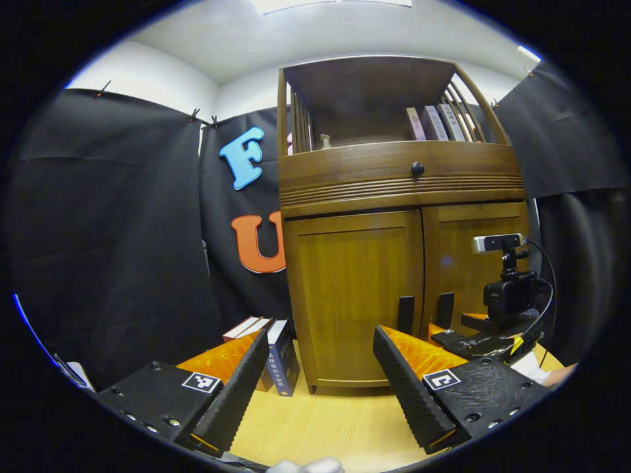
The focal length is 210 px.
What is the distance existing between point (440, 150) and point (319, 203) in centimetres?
27.3

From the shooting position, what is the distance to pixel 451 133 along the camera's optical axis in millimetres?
492

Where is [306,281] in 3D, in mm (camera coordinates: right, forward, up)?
(-18, 405, -101)

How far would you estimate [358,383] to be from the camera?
39.6 centimetres

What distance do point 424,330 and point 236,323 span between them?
92.4 cm

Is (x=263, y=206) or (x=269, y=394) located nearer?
(x=269, y=394)

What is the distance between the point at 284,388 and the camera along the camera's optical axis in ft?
1.435

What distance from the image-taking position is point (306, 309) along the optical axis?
40.9 centimetres

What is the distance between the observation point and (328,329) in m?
0.402

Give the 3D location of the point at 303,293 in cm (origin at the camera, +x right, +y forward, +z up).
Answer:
(-2.5, 40.8, -13.0)

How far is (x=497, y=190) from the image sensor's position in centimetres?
29.4

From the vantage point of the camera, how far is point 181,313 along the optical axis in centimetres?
70.4

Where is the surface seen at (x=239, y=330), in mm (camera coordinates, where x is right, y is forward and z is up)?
(-198, 468, -273)

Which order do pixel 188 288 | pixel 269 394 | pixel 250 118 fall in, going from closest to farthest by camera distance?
pixel 269 394
pixel 188 288
pixel 250 118

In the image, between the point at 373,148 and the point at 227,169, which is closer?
the point at 373,148

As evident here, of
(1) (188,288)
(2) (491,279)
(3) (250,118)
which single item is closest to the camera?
(2) (491,279)

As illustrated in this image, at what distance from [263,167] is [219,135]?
1.277 ft

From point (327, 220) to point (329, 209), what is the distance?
24 mm

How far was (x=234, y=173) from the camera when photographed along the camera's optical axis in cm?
91.5

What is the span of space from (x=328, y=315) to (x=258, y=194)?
698 millimetres

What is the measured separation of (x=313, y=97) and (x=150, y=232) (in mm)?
840

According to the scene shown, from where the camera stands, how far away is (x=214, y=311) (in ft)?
2.850

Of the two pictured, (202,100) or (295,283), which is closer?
(295,283)
